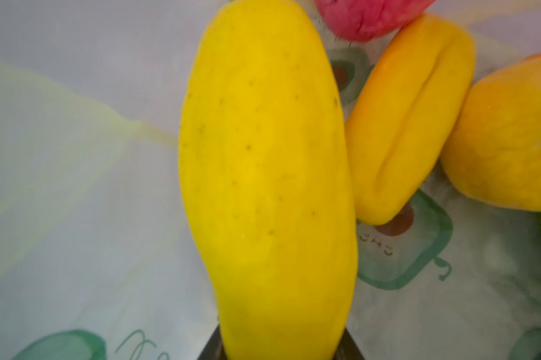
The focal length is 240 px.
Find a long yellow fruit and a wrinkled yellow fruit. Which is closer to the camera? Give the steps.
Long yellow fruit: at (267, 191), depth ≈ 5.8 cm
Wrinkled yellow fruit: at (399, 123), depth ≈ 11.7 cm
Compare the depths: 5.8 < 11.7
Closer: long yellow fruit
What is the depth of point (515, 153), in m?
0.11
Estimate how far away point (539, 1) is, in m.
0.18
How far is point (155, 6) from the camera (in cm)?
19.9
